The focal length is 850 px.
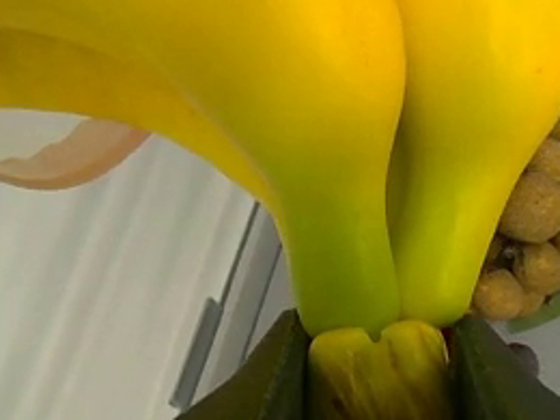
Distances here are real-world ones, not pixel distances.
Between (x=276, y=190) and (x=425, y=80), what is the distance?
0.088ft

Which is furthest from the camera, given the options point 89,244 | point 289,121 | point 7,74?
point 89,244

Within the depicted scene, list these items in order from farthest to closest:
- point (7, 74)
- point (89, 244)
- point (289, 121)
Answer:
point (89, 244) > point (7, 74) > point (289, 121)

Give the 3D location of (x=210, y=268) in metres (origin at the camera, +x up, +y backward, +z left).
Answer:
(-0.025, -0.361, 0.028)

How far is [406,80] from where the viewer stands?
4.77 inches

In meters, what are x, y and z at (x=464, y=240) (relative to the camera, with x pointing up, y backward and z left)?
(-0.005, -0.129, -0.029)

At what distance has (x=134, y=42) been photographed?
0.375 ft

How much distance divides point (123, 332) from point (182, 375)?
2.9 cm

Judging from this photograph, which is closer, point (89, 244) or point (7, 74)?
point (7, 74)

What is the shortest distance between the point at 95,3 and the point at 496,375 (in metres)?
0.071

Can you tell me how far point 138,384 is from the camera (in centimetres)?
34.0

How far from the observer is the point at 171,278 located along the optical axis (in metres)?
0.355

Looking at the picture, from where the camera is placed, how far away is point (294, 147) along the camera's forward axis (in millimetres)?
116

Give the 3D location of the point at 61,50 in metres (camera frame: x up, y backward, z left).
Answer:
(0.024, -0.134, 0.033)

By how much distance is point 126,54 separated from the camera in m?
0.120

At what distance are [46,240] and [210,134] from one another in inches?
8.84

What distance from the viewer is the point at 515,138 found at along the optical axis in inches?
4.96

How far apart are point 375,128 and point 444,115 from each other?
0.043 ft

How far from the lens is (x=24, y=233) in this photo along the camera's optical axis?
1.120 feet

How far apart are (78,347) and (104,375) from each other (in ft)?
0.048

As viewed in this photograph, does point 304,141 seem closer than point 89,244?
Yes

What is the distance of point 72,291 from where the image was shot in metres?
0.341
